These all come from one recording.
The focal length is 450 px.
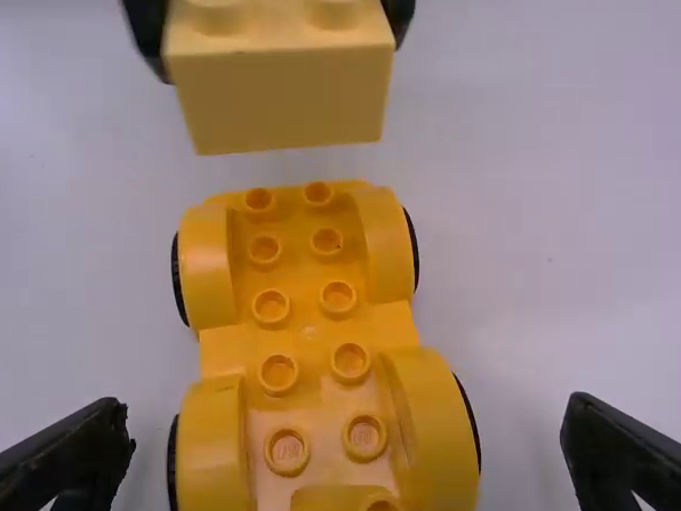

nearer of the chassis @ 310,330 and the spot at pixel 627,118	the chassis @ 310,330
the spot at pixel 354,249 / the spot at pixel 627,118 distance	14.3 centimeters
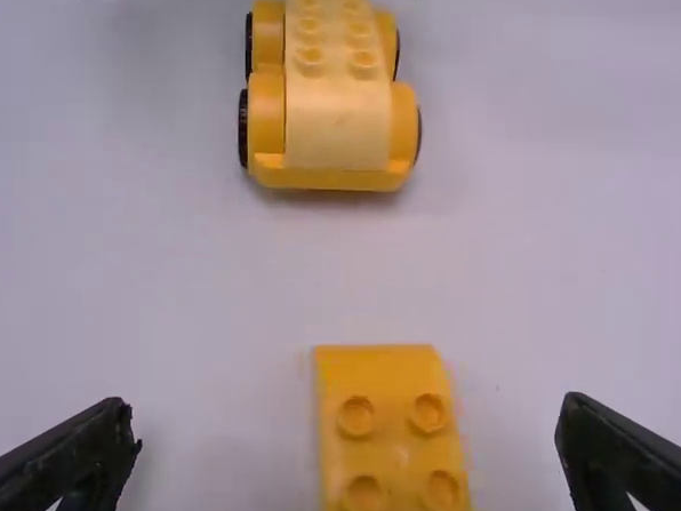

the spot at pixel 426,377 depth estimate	10.7 centimeters
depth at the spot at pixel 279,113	13.4 centimeters
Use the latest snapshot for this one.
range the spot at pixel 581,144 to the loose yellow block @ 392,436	16.5 centimeters
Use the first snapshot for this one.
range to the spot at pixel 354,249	11.5 centimeters
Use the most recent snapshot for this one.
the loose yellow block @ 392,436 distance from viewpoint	9.8 centimeters
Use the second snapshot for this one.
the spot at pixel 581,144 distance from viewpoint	19.9 centimeters
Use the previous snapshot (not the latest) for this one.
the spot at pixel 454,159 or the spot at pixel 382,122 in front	the spot at pixel 382,122
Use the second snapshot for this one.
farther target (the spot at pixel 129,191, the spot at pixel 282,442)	the spot at pixel 129,191
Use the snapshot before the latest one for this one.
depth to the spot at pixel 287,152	16.5 centimeters
